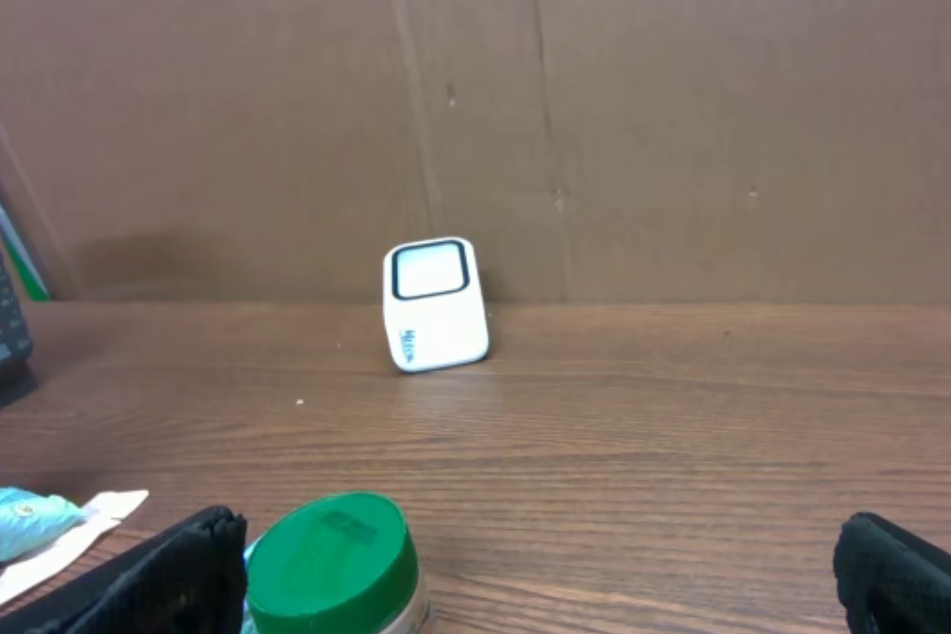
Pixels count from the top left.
In the wrist camera image, what side-to-side and up-down translation aligns the tool tip with the jar at [336, 593]? No need to be exact. Answer: left by 8 centimetres, then down by 11 centimetres
Say the depth of the jar at [336, 593]. No need to be exact. Answer: 22 centimetres
